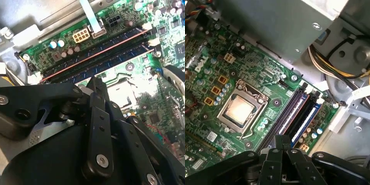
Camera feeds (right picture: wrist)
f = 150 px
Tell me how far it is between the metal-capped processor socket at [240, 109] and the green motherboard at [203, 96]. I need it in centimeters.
5.7
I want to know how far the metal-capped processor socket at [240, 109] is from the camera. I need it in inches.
8.4
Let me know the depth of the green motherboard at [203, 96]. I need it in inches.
8.5
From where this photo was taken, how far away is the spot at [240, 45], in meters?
0.214
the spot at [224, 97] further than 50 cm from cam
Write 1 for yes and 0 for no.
0
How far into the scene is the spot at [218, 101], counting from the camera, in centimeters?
21.4
